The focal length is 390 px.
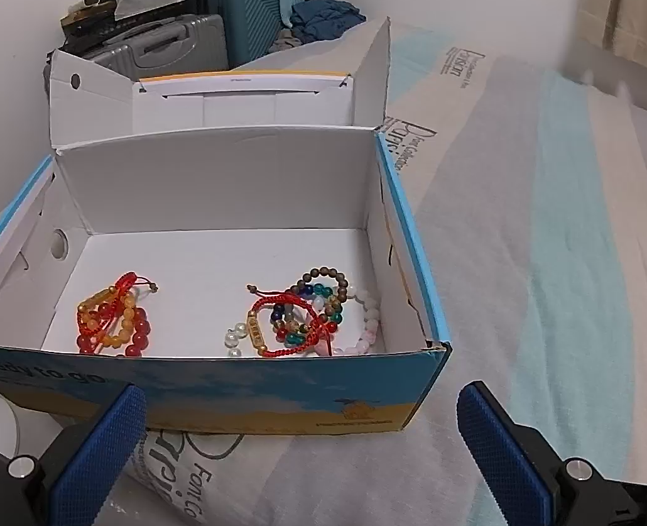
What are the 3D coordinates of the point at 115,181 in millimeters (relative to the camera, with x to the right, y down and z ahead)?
(-215, -87, 358)

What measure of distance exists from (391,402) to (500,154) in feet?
1.716

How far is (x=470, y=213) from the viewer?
458mm

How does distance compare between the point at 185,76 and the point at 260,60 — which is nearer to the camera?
the point at 185,76

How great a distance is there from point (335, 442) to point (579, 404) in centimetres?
22.2

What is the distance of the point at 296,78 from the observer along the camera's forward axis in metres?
0.536

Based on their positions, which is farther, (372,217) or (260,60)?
(260,60)

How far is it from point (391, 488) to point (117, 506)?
728 millimetres

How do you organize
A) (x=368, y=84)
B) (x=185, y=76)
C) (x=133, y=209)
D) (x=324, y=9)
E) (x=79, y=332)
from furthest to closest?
(x=324, y=9), (x=185, y=76), (x=368, y=84), (x=133, y=209), (x=79, y=332)

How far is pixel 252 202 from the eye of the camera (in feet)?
1.283

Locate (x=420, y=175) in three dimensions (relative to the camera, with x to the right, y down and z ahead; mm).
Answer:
(135, -122, 518)

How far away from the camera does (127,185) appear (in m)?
0.362

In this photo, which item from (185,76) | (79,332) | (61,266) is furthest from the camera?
(185,76)

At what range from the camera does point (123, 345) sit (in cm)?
30.4

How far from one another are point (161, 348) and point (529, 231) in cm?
43.7

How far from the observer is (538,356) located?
0.311 meters

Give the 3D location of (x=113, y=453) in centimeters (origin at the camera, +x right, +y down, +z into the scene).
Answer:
(-5.3, 4.8, 8.0)

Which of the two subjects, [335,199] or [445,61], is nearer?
[335,199]

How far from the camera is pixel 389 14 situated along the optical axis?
113.0 cm

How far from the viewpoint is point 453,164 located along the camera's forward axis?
21.72 inches

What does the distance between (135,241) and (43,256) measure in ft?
0.364

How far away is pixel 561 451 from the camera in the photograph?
0.246 meters

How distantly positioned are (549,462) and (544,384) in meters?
0.272
